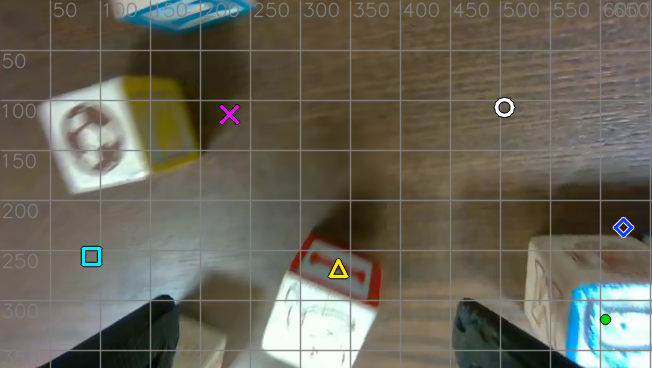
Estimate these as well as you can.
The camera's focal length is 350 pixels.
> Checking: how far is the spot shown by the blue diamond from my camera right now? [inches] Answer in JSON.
{"estimate_in": 4.4}
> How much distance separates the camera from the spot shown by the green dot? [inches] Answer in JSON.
{"estimate_in": 3.5}
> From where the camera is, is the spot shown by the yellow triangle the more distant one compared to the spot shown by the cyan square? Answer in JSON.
{"estimate": false}
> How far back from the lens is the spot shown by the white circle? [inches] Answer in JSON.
{"estimate_in": 4.3}
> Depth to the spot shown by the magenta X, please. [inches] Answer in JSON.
{"estimate_in": 4.9}
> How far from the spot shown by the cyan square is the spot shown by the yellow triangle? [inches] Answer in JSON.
{"estimate_in": 4.6}
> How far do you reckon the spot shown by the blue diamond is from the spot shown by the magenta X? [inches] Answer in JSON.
{"estimate_in": 5.2}
